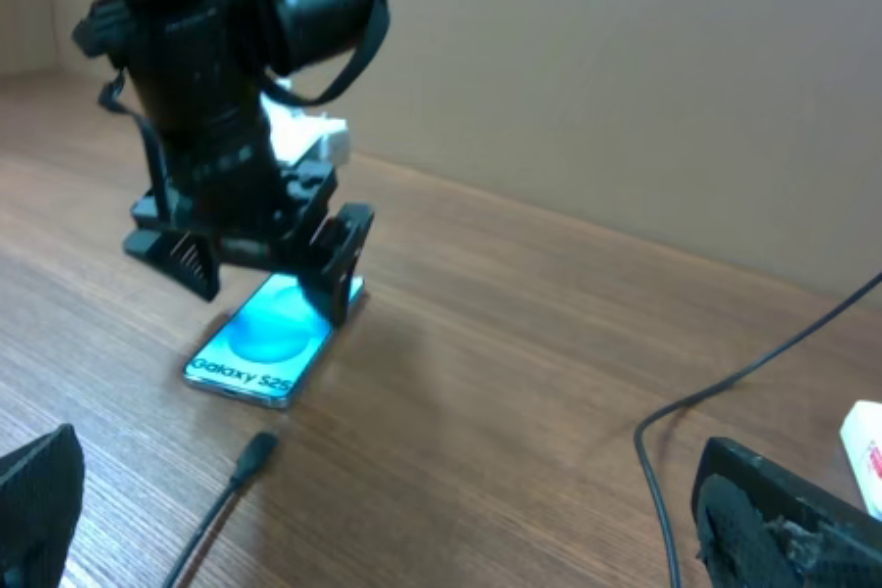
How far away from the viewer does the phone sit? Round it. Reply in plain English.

Approximately 15 inches.

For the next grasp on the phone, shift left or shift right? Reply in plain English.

Left for the phone.

